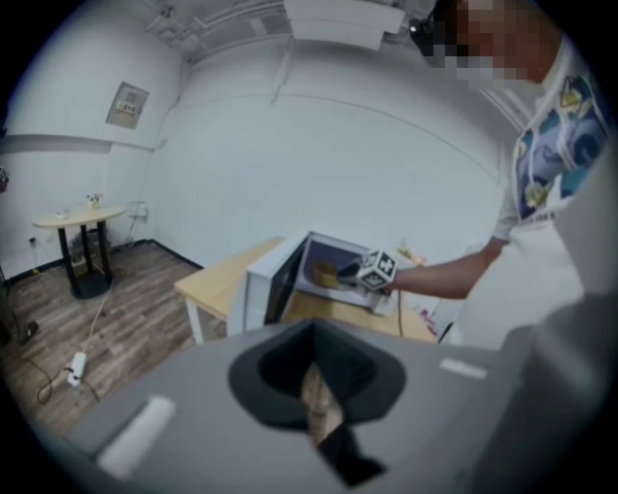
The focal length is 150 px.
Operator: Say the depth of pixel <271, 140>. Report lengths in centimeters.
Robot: Roughly 117.0 cm
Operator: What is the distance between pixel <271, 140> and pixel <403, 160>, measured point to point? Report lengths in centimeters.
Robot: Roughly 121.2 cm
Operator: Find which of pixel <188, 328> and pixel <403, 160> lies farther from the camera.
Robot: Pixel <403, 160>
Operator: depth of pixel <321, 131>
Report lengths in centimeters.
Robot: Roughly 109.4 cm
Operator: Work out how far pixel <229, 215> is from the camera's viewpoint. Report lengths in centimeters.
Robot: Roughly 139.9 cm
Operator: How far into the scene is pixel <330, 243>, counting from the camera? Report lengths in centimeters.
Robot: Roughly 50.4 cm
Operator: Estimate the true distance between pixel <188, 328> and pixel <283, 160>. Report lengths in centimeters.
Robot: Roughly 163.3 cm
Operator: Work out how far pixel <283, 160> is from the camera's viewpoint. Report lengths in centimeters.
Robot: Roughly 120.0 cm
